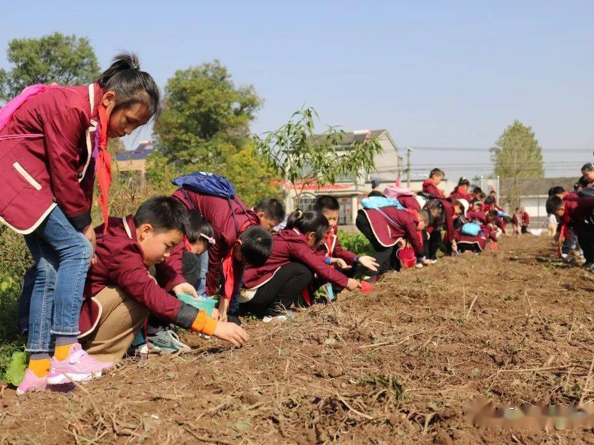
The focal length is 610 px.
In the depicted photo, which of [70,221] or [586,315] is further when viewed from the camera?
[586,315]

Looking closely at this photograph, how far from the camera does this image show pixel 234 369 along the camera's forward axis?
3.40m

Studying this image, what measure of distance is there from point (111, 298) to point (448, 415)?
2.15 meters

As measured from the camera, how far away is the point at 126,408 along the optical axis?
2.74m

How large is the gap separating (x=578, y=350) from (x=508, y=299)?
97.1 inches

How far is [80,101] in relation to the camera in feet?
10.9

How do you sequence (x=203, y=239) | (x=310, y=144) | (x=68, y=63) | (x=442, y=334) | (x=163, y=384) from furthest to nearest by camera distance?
(x=68, y=63), (x=310, y=144), (x=203, y=239), (x=442, y=334), (x=163, y=384)

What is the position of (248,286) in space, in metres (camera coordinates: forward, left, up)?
(5.78, 0.46, -0.61)

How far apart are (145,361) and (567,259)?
9.89 metres

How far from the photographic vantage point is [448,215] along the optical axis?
12438mm

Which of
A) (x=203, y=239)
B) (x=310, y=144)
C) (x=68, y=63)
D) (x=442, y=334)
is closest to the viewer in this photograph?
(x=442, y=334)

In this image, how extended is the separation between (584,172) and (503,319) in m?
7.58

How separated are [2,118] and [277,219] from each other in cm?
340

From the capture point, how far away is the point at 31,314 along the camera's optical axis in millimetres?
3476

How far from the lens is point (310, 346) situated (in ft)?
12.3

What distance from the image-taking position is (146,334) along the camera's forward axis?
4.52 meters

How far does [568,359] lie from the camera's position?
11.3 feet

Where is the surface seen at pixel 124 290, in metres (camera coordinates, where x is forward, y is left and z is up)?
(3.78, 1.07, -0.43)

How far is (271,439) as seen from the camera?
2610 millimetres

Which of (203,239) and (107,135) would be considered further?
(203,239)

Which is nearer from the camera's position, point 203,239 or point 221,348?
point 221,348

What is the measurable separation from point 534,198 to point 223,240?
63.5 meters

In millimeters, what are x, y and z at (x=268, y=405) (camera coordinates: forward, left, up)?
(2861, 135, -857)
